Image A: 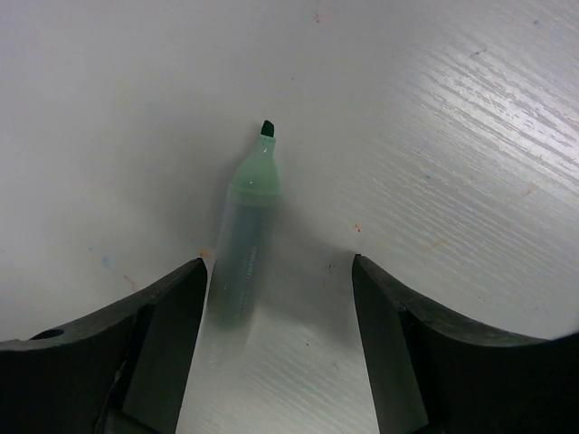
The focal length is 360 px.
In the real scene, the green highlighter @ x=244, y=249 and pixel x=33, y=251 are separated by 108 millimeters, point to point.
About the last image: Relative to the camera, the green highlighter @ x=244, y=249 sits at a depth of 150 millimeters.
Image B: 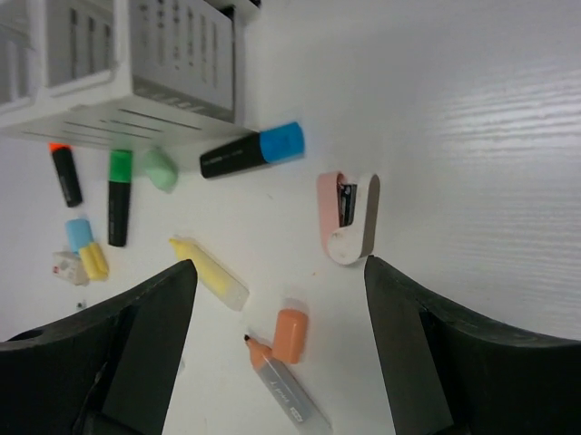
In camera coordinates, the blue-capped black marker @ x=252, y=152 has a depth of 296 millimeters.
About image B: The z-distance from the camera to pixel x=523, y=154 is 217 millimeters.
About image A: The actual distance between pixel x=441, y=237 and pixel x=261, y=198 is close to 74 millimeters.
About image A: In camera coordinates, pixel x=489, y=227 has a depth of 139 millimeters.
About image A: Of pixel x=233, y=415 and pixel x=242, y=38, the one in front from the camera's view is pixel x=242, y=38.
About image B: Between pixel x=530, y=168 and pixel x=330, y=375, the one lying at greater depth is pixel x=330, y=375.
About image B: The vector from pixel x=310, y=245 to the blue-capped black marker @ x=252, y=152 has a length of 89 millimeters.
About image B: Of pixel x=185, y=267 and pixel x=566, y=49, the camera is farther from pixel x=566, y=49.
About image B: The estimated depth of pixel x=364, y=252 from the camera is 250 millimeters.
